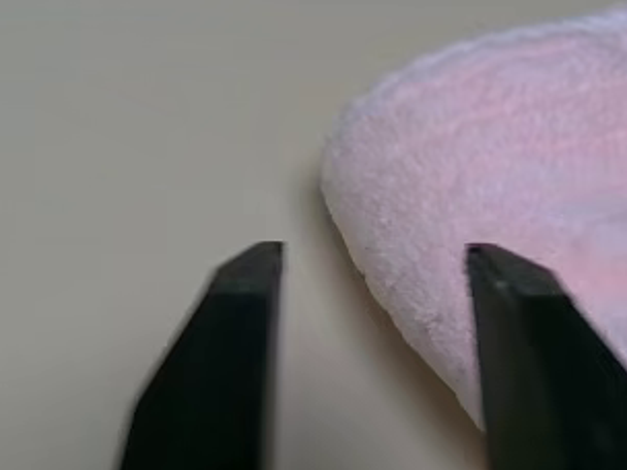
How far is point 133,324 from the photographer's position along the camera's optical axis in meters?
0.222

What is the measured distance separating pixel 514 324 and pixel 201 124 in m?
0.186

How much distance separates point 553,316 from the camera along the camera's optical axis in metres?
0.096

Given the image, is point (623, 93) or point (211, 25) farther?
point (211, 25)

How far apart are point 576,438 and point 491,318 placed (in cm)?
2.9

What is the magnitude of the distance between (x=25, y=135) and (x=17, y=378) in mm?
86

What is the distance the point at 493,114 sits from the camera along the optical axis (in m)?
0.208

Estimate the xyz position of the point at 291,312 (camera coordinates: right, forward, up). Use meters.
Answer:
(-0.006, 0.228, -0.021)

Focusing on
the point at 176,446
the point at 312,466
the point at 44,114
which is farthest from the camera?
the point at 44,114

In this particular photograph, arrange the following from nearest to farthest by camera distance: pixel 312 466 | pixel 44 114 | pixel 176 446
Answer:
pixel 176 446
pixel 312 466
pixel 44 114

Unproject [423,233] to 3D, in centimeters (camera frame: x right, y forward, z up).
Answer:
(2.7, 20.0, 0.0)

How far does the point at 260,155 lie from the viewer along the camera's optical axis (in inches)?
10.26

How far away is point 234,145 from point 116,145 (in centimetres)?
3.8

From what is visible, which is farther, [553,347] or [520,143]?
[520,143]

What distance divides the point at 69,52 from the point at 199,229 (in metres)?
0.091

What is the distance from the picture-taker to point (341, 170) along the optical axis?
21.3 centimetres

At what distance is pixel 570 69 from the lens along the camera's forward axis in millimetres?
214

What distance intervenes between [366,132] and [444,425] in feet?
0.256

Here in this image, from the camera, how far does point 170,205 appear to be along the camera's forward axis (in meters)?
0.247

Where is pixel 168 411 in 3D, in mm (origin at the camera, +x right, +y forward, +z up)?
(-14, 78, -17)

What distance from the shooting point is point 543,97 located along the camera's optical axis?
0.211 m

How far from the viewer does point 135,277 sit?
231 mm
